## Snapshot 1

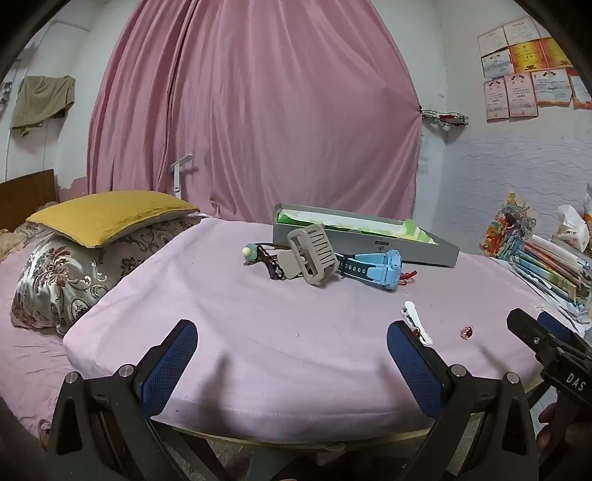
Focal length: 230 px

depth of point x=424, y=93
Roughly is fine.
103 centimeters from the camera.
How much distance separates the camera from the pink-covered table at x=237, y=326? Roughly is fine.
Roughly 17 centimeters from the viewpoint.
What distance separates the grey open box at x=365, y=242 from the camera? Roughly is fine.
33 centimeters or so.
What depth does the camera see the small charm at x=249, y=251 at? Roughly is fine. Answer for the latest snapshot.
I'd say 28 centimeters.
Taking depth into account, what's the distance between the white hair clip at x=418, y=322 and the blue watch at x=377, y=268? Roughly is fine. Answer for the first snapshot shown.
Looks like 8 centimeters.
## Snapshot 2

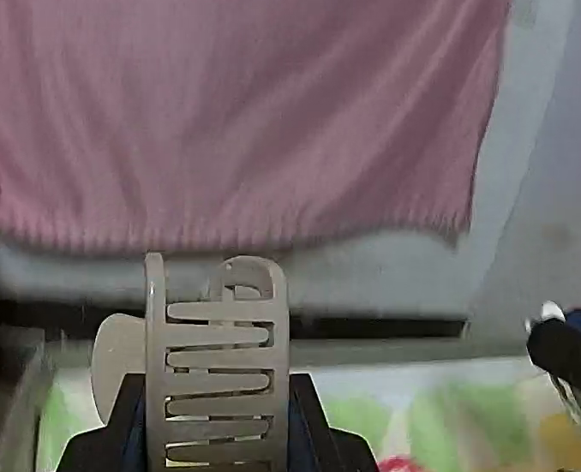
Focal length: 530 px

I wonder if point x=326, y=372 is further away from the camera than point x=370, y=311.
No
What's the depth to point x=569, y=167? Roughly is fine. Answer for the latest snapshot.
Close to 116 centimeters.
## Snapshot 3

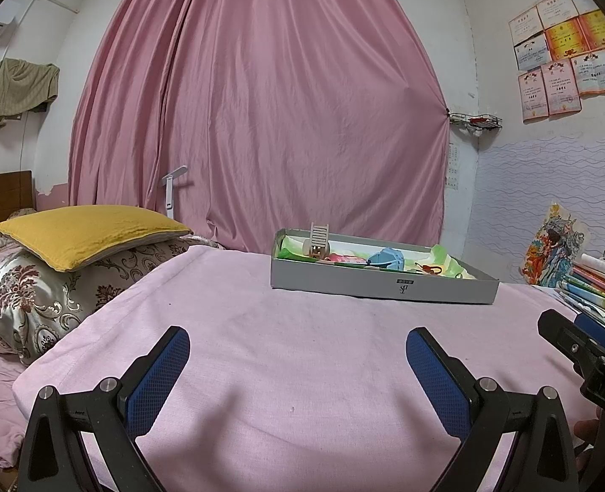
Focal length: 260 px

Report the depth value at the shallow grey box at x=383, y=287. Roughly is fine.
Looks like 30 centimeters.
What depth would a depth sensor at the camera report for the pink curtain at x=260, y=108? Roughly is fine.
It's about 123 centimeters away.
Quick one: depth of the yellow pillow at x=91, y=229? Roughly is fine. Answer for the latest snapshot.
Approximately 45 centimeters.
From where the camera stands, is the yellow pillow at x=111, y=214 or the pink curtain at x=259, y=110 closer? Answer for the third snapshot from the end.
That would be the yellow pillow.
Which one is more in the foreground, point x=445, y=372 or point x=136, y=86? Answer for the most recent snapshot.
Point x=445, y=372, it seems.
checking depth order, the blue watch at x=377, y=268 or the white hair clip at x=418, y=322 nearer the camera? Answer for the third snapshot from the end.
Should be the white hair clip.
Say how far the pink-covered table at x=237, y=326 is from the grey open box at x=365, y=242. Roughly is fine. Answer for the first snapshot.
About 23 centimeters.
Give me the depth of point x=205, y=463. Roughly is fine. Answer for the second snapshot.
10 centimeters from the camera.
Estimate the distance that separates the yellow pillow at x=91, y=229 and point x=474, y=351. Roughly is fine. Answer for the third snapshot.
Roughly 72 centimeters.
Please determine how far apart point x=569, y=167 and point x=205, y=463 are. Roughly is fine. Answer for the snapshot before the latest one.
Approximately 130 centimeters.
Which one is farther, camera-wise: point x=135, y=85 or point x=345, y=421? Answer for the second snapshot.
Point x=135, y=85.
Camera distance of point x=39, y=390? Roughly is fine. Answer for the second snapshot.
Maybe 21 centimeters.
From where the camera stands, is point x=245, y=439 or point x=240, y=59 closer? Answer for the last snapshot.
The closer one is point x=245, y=439.
